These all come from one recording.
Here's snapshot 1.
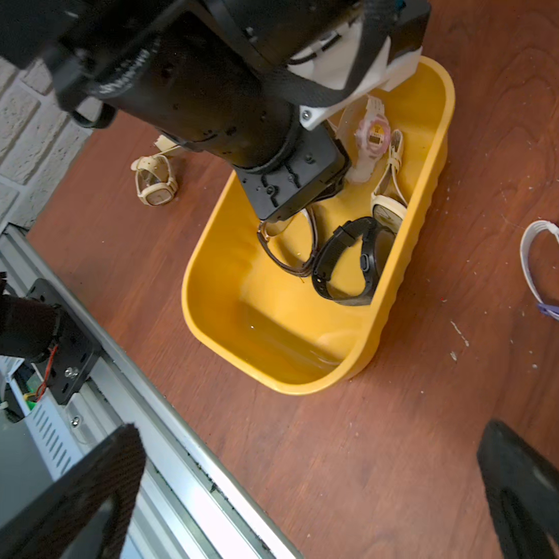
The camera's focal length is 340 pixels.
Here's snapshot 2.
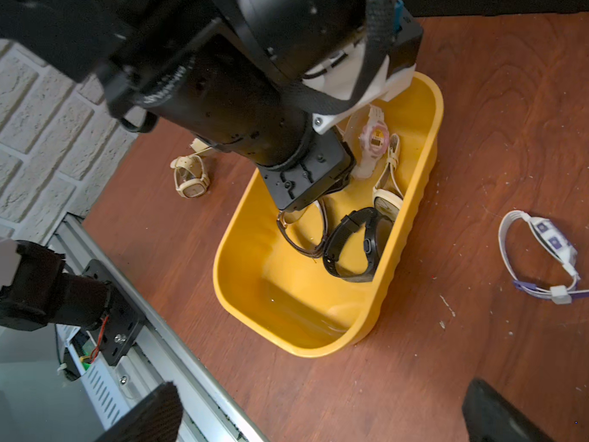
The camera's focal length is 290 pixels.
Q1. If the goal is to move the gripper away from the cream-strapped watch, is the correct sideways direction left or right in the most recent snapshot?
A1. left

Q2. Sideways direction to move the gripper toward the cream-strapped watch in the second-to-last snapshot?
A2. right

